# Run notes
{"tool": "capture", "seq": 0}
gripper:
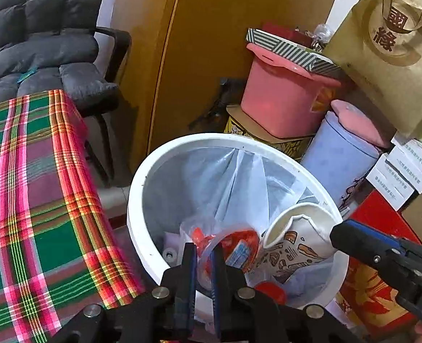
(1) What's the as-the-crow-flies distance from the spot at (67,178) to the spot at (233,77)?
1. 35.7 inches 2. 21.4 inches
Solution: 2. 21.4 inches
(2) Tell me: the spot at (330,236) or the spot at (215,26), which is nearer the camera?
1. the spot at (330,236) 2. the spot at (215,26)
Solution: 1. the spot at (330,236)
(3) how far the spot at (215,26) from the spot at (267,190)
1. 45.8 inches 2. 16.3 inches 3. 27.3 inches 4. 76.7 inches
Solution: 2. 16.3 inches
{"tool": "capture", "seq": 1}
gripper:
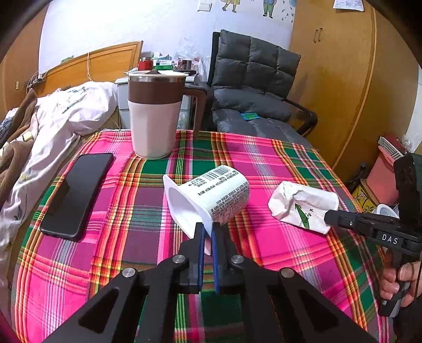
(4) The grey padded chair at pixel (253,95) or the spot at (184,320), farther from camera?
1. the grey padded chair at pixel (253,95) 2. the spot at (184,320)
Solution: 1. the grey padded chair at pixel (253,95)
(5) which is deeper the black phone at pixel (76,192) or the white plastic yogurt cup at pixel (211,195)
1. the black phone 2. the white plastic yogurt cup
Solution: 1. the black phone
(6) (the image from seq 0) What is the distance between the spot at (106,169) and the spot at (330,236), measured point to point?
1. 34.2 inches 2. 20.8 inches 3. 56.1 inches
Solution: 1. 34.2 inches
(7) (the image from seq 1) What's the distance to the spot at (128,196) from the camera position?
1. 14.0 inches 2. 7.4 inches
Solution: 2. 7.4 inches
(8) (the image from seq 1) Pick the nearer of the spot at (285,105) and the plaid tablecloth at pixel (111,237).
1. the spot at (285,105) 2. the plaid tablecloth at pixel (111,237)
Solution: 2. the plaid tablecloth at pixel (111,237)
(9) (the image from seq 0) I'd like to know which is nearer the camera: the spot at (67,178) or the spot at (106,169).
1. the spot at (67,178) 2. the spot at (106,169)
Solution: 1. the spot at (67,178)
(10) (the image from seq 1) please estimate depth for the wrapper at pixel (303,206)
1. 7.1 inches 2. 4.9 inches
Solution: 1. 7.1 inches
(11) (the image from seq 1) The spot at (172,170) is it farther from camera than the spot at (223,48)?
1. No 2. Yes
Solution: 1. No
